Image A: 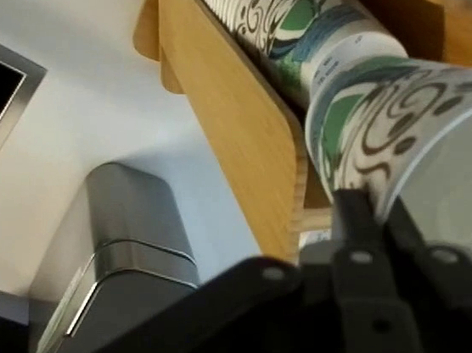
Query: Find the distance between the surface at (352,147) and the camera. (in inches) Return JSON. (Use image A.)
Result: {"estimate_in": 7.3}
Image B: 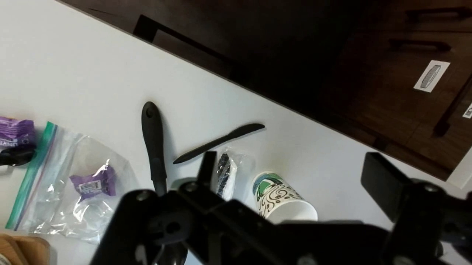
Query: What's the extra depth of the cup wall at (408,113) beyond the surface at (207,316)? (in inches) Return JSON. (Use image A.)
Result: {"estimate_in": 2.5}
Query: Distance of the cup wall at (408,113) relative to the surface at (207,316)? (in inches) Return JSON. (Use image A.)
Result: {"estimate_in": 3.6}
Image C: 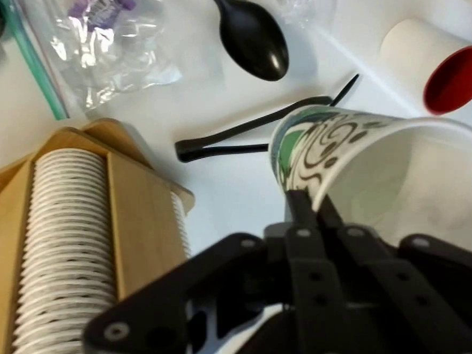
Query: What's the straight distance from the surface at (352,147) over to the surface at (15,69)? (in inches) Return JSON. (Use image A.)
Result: {"estimate_in": 23.2}
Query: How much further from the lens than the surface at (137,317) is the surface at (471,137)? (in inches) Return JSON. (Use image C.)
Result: {"estimate_in": 3.1}
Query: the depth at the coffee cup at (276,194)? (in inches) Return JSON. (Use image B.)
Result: {"estimate_in": 16.5}
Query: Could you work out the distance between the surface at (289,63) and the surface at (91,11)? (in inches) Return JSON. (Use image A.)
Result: {"estimate_in": 16.0}
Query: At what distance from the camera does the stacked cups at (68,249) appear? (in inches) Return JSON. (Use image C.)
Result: {"estimate_in": 14.0}
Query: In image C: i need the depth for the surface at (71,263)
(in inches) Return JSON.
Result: {"estimate_in": 13.6}
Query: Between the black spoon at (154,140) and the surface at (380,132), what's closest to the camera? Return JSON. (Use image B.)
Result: {"estimate": "black spoon at (154,140)"}
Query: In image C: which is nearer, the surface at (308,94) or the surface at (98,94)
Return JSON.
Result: {"estimate": "surface at (98,94)"}
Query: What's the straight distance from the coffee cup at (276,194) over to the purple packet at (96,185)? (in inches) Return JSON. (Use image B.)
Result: {"estimate_in": 10.9}
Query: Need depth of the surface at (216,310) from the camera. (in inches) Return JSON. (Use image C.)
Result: {"estimate_in": 4.2}
